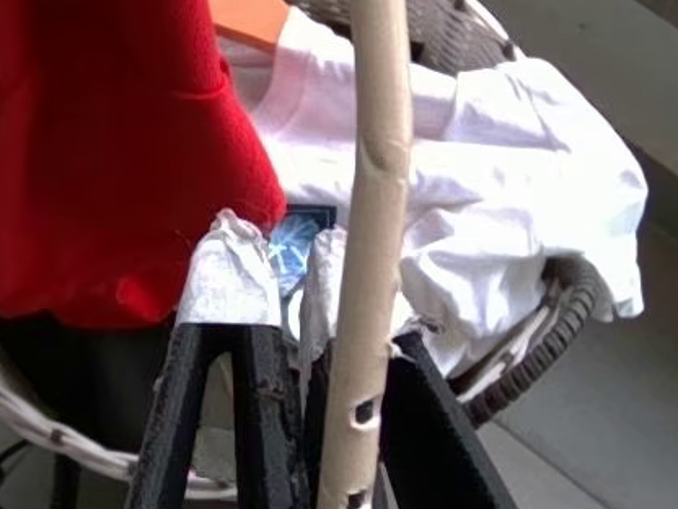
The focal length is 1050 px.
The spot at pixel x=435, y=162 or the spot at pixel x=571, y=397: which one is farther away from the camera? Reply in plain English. The spot at pixel x=571, y=397 is further away.
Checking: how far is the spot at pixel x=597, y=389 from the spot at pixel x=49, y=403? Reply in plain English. It comes to 49.1cm.
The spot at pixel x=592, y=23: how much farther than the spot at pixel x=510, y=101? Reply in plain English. About 23.8cm.
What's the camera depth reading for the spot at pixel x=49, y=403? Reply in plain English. Depth: 62.1cm.
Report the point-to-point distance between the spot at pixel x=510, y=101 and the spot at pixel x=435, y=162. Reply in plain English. Straight line: 5.2cm.
